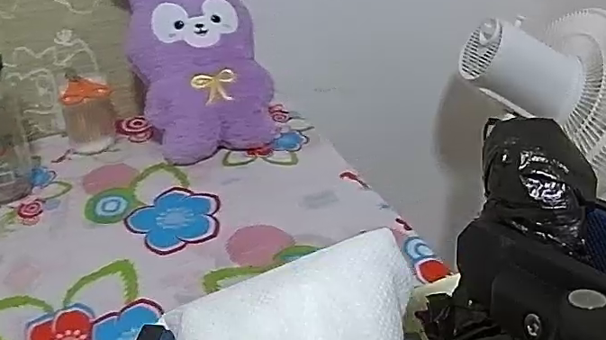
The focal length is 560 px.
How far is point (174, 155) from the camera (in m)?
0.542
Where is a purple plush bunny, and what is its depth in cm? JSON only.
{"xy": [192, 42], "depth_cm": 53.1}
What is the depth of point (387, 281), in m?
0.109
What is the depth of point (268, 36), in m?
0.674
